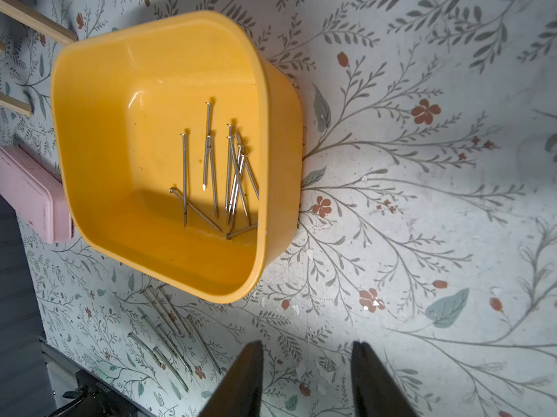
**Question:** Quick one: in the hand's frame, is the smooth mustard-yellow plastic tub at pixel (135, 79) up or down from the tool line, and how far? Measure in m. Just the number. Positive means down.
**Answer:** -0.091

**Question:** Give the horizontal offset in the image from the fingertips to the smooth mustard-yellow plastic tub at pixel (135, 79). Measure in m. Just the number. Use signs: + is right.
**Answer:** -0.177

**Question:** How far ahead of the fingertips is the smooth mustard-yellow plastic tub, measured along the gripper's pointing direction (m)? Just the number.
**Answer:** 0.212

